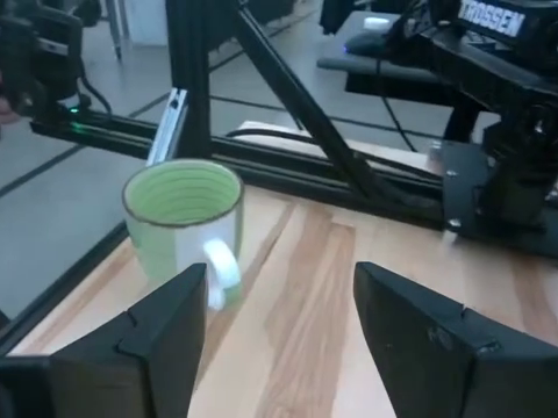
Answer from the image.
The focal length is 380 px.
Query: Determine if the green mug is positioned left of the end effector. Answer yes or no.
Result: Yes
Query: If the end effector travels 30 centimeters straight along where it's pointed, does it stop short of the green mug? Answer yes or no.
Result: No
